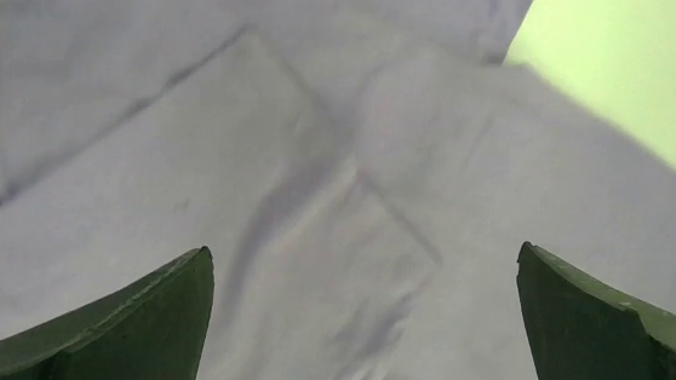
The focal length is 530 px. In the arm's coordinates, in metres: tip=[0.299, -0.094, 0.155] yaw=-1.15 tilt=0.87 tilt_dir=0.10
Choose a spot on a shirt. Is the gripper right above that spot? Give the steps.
Shirt: pixel (336, 147)
Spot straight below the gripper: (275, 215)
Offset right in the image ≈ 0.033 m
Offset up in the image ≈ 0.037 m
Image right, in the arm's axes = (cos(yaw), sin(yaw)) = (cos(-1.15), sin(-1.15)) = (0.408, -0.913)
Image up, in the arm's axes = (-sin(yaw), cos(yaw)) = (0.913, 0.408)
Move = offset right × image right + offset up × image up = 0.033 × (0.408, -0.913) + 0.037 × (0.913, 0.408) = (0.047, -0.015) m
Target = tip + move = (0.299, -0.094) + (0.047, -0.015) = (0.346, -0.109) m
Length of the move = √(0.047² + (-0.015)²) = 0.049 m
Lined up (within 0.02 m)? 0.049 ≥ 0.02, so no
